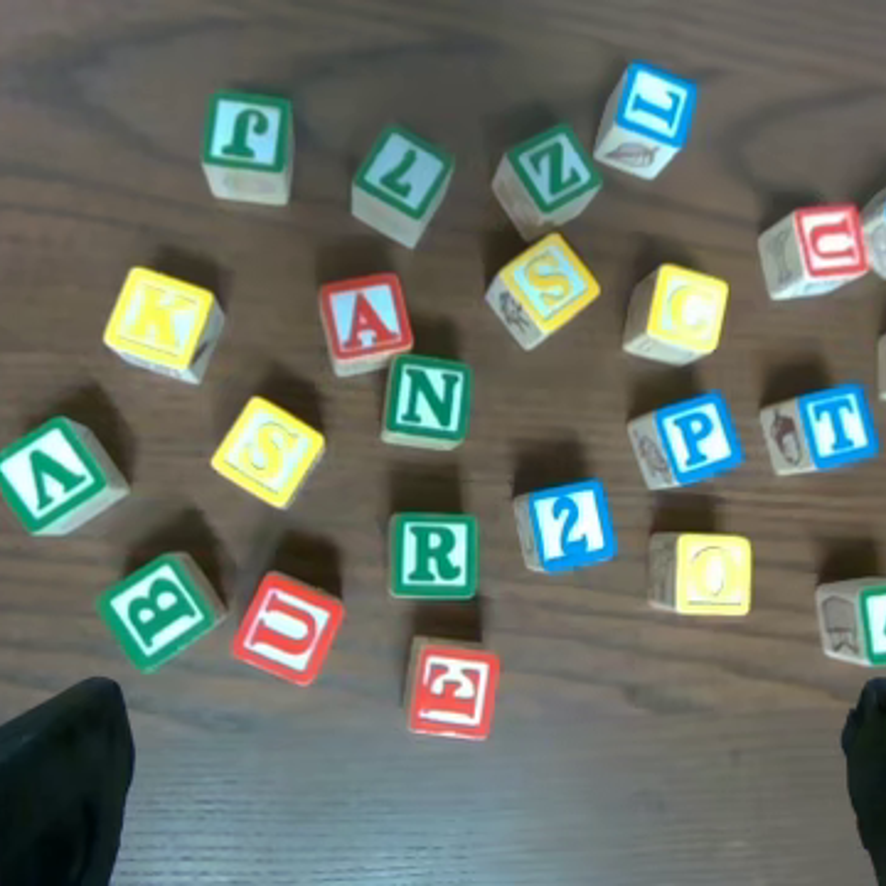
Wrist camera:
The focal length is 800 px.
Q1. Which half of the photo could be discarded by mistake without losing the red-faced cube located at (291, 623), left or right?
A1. right

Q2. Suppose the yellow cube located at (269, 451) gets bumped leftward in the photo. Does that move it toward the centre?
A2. no

